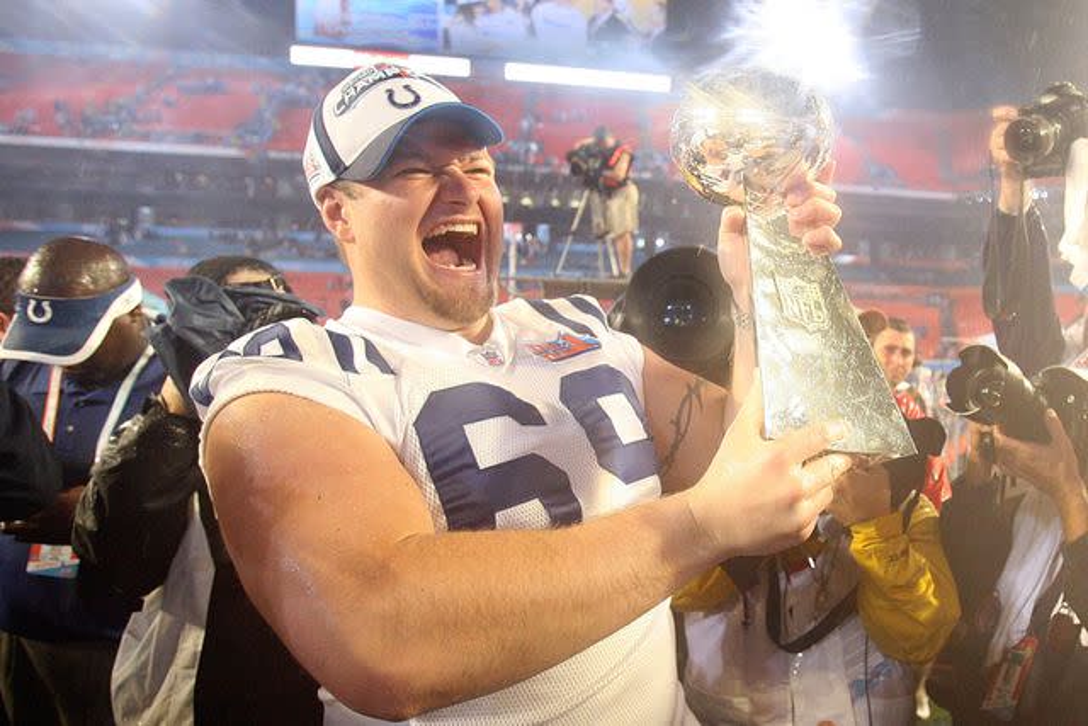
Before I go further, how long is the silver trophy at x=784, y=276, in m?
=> 0.52
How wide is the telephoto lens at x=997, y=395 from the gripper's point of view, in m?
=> 0.12
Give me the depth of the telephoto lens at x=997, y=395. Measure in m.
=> 2.00
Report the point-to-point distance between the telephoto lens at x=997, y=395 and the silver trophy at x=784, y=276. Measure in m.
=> 0.78
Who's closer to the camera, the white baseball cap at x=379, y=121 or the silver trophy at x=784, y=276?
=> silver trophy
